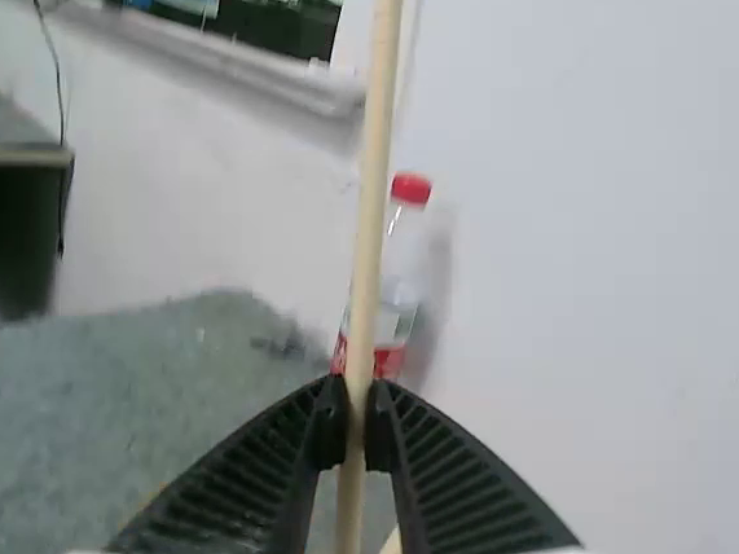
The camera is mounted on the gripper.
Q1. Is the held stick at pixel (366,275) farther from the camera than point (245,333)? True or false?
A1. False.

Q2. Along the viewing direction, how far away is point (105,205)? Report lengths in inches. Just the number.
A2. 45.4

Q3. Please identify which of point (394,242) and point (607,174) is nearest the camera.
A3. point (607,174)

Q4. Guess how far point (416,303) is from the lens. Report lengths in inches. Just the number.
A4. 21.4

Q5. Would point (190,132) be more than 80 inches from the camera in this shot? True or false?
A5. False.

Q6. Can you tell how far point (93,52) is from the camera? Report lengths in inches. Just the number.
A6. 44.1

